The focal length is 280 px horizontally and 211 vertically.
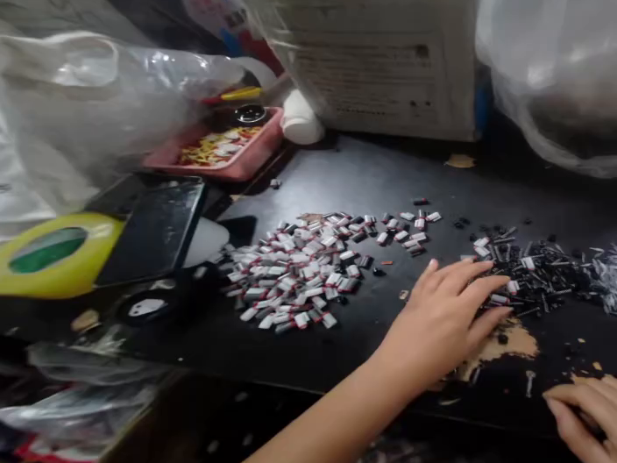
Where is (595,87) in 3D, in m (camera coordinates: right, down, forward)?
(0.315, -0.237, 0.213)

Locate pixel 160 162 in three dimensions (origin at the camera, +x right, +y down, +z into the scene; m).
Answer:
(-0.200, -0.147, 0.591)

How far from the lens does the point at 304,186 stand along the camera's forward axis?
0.495m

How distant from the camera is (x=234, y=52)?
0.736 m

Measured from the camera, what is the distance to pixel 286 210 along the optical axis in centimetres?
47.4

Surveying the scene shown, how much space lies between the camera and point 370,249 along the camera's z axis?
0.375m

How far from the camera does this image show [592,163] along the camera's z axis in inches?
9.16

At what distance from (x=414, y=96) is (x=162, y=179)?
16.19 inches

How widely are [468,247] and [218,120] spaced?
0.526m

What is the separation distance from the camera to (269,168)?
1.825 ft

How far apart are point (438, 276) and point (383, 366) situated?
0.102m

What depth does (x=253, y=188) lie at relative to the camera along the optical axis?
54.0 centimetres

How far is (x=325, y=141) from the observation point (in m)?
0.551

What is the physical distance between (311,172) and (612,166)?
1.459ft

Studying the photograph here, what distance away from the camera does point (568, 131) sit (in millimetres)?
283

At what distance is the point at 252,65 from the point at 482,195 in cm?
53.1

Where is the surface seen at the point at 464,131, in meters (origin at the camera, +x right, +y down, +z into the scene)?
(0.214, -0.208, 0.375)

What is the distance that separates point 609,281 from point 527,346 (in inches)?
4.93
